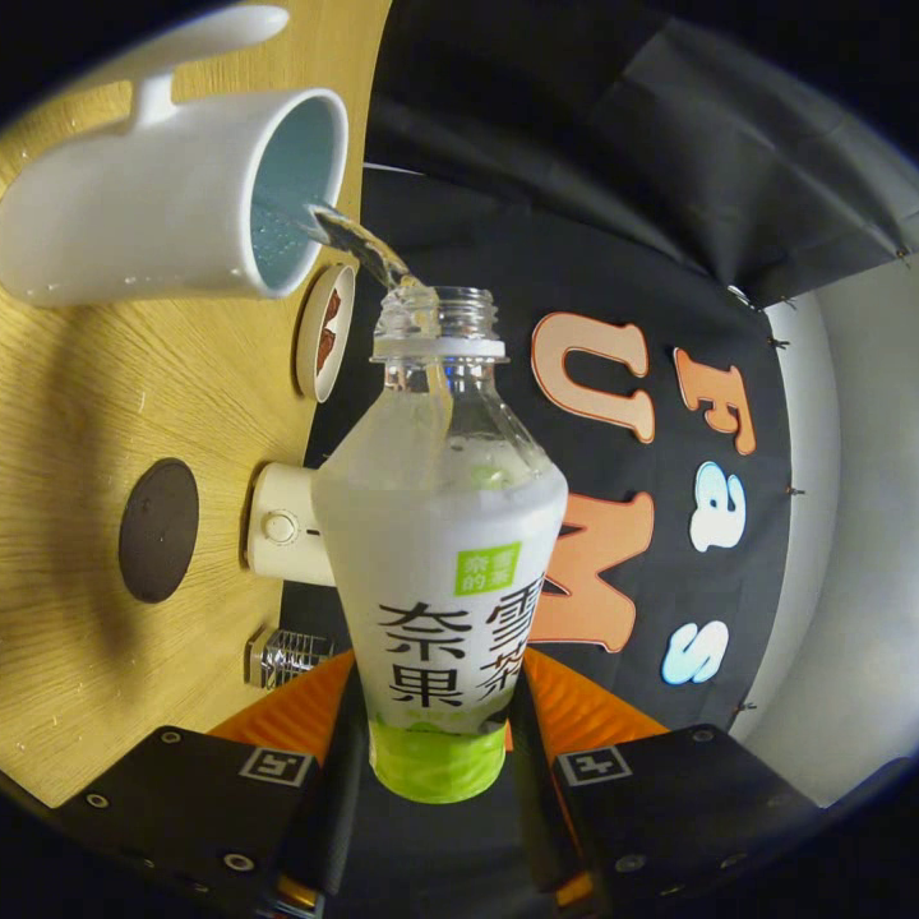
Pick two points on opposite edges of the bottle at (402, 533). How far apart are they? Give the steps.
True span ≈ 5.1 cm
Edges: (315, 512), (545, 569)
Apparent span = sqrt((545 - 315)^2 + (569 - 512)^2) = 237 px
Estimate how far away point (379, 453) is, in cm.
8.1
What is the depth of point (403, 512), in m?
0.074
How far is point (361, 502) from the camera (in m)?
0.077
